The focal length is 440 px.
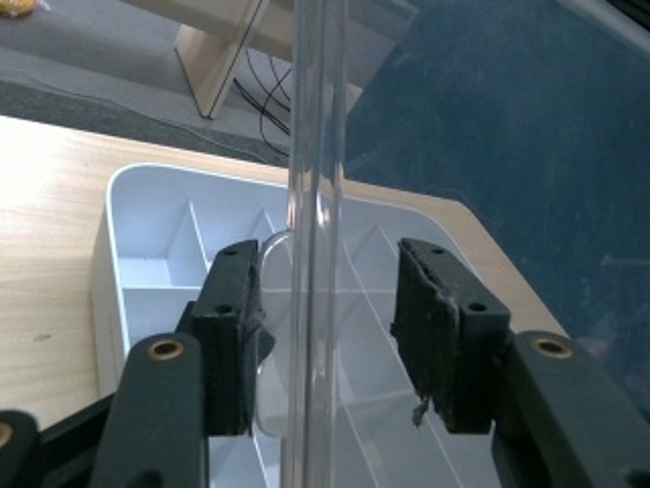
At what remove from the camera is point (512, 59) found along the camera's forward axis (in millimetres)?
171

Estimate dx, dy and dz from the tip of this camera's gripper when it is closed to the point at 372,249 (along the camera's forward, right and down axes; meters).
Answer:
(0.043, 0.015, -0.006)

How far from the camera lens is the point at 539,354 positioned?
0.068m

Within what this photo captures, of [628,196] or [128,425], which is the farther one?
[628,196]

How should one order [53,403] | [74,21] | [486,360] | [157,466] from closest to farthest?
[157,466] < [486,360] < [53,403] < [74,21]

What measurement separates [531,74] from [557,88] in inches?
0.63

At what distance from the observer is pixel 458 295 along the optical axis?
78 millimetres

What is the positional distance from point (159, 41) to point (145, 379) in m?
2.069

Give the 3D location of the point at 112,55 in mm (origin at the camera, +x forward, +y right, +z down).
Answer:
(1558, -778, -689)

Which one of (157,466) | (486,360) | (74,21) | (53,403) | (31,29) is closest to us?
(157,466)

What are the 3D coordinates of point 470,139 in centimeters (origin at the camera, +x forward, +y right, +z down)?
(16.8, 5.4, -3.9)

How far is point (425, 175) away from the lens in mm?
163

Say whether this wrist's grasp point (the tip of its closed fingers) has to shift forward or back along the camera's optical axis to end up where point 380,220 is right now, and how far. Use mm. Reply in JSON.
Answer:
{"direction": "forward", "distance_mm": 46}

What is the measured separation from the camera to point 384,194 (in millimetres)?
160

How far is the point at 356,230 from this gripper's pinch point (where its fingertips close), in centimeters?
4.4

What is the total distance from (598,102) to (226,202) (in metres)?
0.224

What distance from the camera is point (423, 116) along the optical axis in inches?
6.22

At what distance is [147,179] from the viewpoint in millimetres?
271

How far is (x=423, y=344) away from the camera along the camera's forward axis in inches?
3.42

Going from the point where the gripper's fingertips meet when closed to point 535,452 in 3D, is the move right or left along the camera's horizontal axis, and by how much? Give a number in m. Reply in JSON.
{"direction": "right", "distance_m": 0.028}

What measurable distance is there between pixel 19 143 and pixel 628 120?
15.39 inches

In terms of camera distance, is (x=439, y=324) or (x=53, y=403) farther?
(x=53, y=403)

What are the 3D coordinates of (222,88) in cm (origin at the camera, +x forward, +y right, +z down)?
(156.5, -37.1, -56.0)

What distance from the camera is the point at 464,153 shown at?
16.7cm

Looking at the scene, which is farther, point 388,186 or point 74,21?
point 74,21

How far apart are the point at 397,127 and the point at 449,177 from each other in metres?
0.029
